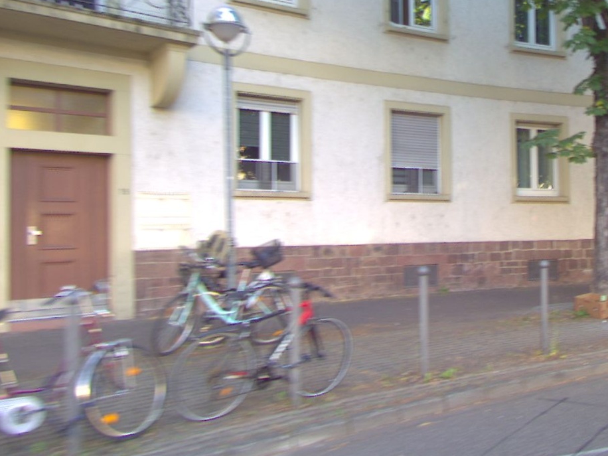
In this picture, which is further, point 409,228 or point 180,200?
point 409,228

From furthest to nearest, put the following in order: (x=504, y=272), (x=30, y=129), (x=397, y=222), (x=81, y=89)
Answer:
1. (x=504, y=272)
2. (x=397, y=222)
3. (x=81, y=89)
4. (x=30, y=129)

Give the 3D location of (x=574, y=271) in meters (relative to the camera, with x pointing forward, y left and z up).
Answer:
(13.51, -5.77, -0.90)

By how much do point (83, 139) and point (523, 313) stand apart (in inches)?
266

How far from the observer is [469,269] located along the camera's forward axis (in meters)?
12.6

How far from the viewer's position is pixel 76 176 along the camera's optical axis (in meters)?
9.72

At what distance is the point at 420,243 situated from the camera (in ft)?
40.0

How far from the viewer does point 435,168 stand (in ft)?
41.3

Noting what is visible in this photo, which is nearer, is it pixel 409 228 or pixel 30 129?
pixel 30 129

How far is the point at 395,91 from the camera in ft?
39.4

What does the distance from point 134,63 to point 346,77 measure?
12.0 ft

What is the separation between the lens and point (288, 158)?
37.1 feet

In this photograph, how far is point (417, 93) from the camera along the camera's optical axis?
40.1 feet

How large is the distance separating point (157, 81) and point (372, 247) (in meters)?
4.55

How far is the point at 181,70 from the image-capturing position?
9.51 meters

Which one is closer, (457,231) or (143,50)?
(143,50)

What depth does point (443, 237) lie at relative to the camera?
12504mm

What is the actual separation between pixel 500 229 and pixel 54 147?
27.0 feet

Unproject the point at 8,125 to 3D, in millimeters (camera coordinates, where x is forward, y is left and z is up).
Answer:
(9094, 3817, 1300)

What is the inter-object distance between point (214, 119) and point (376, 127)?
3032 millimetres

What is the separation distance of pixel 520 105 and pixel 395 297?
4929 millimetres

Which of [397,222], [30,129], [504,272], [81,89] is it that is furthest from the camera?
[504,272]

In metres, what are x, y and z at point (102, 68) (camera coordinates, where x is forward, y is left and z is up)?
(9.64, 2.80, 2.17)
